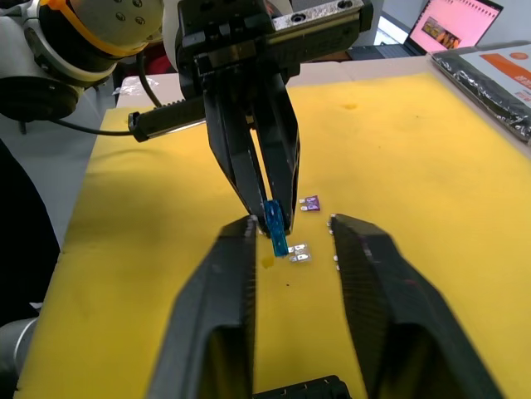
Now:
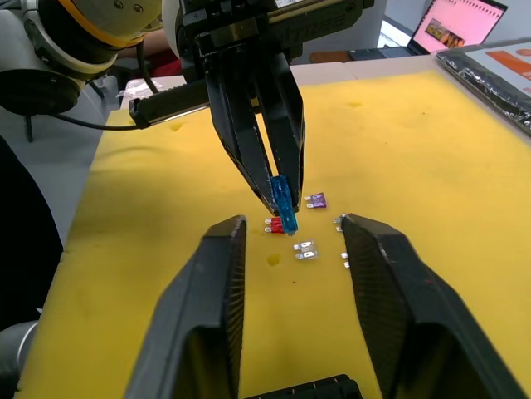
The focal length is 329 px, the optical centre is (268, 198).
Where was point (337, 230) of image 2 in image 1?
[329, 233]
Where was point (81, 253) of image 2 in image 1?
[79, 254]
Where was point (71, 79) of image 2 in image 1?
[70, 86]
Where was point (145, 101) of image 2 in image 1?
[144, 116]
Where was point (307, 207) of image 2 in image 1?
[301, 210]
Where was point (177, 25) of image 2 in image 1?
[176, 43]
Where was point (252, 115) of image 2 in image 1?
[248, 132]
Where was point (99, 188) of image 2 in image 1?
[97, 188]
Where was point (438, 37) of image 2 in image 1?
[434, 36]
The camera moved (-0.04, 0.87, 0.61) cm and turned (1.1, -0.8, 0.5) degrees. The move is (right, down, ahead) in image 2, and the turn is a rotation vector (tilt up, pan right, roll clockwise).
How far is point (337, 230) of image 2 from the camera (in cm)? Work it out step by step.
Same point in image 1: (329, 233)
Lens distortion: small
Without the rotation = (329, 233) rotated by (-1.1, 0.8, -0.5) degrees = (334, 239)
Shift in y = 239 − 230 = 9 px, too small to triangulate
Depth ≈ 29.5 cm
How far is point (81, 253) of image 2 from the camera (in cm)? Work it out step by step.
Same point in image 1: (79, 254)
Lens distortion: small
Without the rotation = (79, 254) rotated by (-1.1, 0.8, -0.5) degrees = (85, 262)
Shift in y = 262 − 253 = 9 px, too small to triangulate
Depth ≈ 28.6 cm
